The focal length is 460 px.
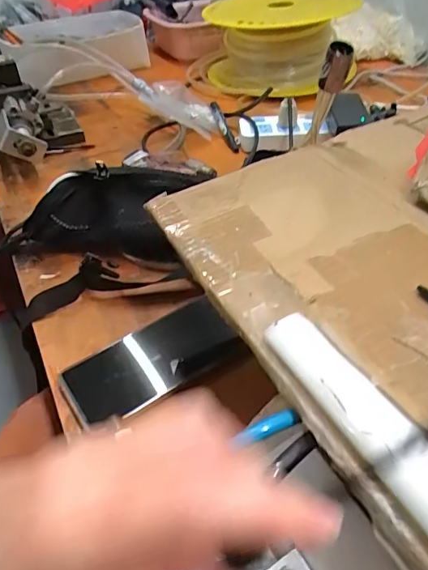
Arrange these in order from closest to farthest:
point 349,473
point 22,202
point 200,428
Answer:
point 200,428 → point 349,473 → point 22,202

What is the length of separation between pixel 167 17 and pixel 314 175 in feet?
2.984

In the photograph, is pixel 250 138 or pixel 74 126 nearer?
pixel 250 138

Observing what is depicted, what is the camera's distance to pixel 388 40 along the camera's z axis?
100.0 cm

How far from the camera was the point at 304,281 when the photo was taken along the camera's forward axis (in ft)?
0.926

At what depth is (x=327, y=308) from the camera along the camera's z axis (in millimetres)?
263

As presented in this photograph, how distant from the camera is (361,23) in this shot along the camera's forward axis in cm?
103.7

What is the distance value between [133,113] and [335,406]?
78.5 cm

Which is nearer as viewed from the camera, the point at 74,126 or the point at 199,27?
the point at 74,126

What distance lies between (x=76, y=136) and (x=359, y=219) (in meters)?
0.594

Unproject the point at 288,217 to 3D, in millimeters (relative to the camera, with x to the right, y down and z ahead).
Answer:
(55, -49, 333)

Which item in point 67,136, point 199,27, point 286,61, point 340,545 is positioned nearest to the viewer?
point 340,545

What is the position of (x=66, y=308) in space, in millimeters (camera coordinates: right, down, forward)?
(-152, 24, 476)

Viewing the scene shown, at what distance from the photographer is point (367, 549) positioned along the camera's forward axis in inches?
9.33

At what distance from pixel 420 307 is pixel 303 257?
7.7 cm

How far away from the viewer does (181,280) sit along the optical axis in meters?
0.482

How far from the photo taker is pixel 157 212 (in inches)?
14.37

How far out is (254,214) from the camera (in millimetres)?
340

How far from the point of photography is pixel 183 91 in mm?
876

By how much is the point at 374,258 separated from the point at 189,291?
23.7 centimetres

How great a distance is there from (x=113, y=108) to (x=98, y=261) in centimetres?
49.3

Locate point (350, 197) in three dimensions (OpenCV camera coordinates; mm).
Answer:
(104, -66, 344)

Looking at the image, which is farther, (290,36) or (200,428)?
(290,36)
